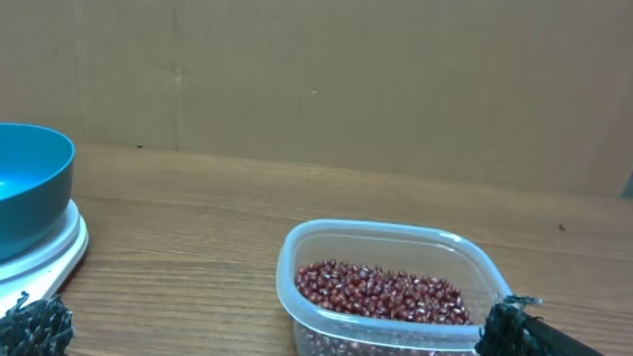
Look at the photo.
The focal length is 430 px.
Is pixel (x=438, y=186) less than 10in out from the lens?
No

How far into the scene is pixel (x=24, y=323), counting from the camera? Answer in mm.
75mm

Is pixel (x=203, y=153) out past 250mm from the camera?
Yes

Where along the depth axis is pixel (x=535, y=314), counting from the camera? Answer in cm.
39.6cm

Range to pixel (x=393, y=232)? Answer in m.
0.356m

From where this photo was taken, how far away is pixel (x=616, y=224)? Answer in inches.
22.6in

